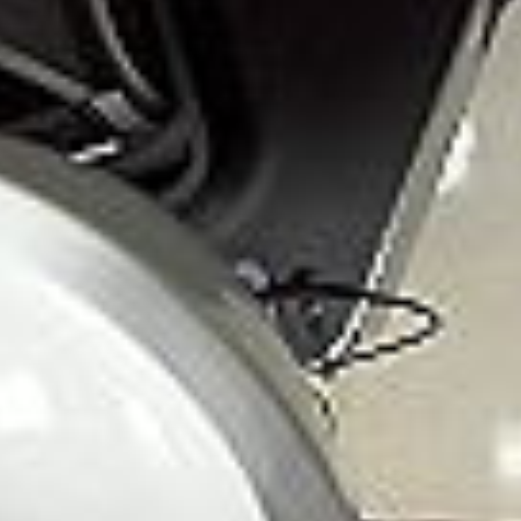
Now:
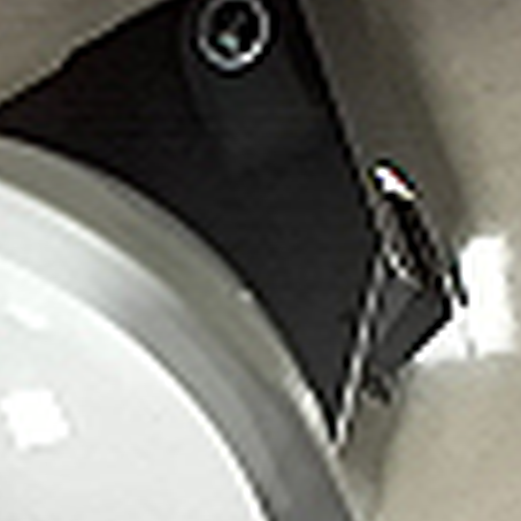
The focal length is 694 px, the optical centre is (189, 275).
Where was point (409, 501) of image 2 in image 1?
[446, 243]
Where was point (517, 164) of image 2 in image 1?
out of view
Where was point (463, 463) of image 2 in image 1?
[519, 195]
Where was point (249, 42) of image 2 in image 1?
out of view
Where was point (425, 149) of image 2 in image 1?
out of view
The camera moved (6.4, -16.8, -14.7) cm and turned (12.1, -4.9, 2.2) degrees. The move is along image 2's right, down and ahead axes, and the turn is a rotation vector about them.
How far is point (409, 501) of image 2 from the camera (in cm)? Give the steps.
Same point in image 1: (446, 243)
Lens distortion: small
With the camera's turn undone = (446, 243) rotated by (-12.1, 4.9, -2.2) degrees = (521, 381)
Shift in y = 381 - 501 = -120 px
Pixels from centre = 381 - 275 = 106 px
Depth = (focal length * move down - pixels from centre * move ahead) / shift = (694 * (-16.8) - 106 * (-14.7)) / (-120) = (-11659.2 - (-1558.2)) / (-120) = -10101 / (-120) = 84.2 cm
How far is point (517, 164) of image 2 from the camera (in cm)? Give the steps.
Same point in image 1: out of view, so can't triangulate
Estimated depth ≈ 71.7 cm
